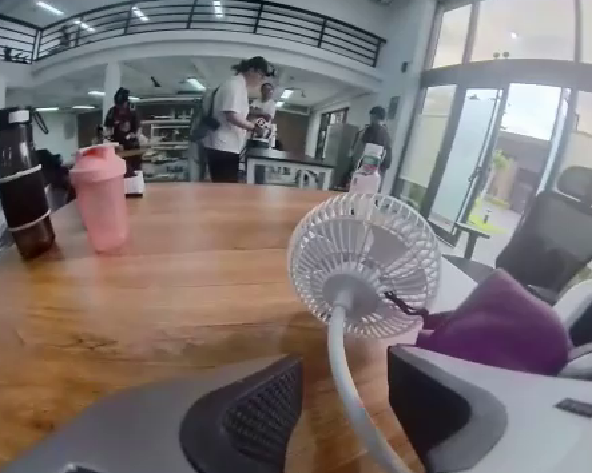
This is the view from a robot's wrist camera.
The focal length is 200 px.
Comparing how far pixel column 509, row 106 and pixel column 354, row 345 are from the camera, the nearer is pixel column 354, row 345.
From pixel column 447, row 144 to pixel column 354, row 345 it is 3.391 m.
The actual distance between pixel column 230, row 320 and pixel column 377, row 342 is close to 0.164 m.
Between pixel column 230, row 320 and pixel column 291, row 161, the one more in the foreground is pixel column 230, row 320.
